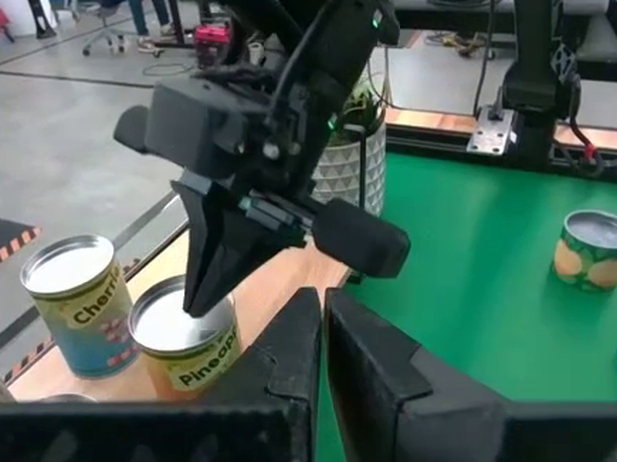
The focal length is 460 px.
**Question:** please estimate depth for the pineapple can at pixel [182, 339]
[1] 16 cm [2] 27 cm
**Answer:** [2]

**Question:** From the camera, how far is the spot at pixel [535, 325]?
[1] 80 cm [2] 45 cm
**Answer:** [2]

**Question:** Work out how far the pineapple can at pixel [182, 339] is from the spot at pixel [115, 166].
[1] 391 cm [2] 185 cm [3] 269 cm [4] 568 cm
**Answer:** [3]

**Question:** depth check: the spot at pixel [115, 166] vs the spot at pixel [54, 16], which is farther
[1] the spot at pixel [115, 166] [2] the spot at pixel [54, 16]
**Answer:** [2]

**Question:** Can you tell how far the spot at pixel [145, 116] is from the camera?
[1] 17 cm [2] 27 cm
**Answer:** [2]

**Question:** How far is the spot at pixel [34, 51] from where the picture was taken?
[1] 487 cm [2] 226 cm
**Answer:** [1]

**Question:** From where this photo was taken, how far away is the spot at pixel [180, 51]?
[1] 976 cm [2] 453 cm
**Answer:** [2]

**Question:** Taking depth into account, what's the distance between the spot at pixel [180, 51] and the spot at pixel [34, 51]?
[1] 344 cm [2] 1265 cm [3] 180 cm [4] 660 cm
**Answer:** [3]

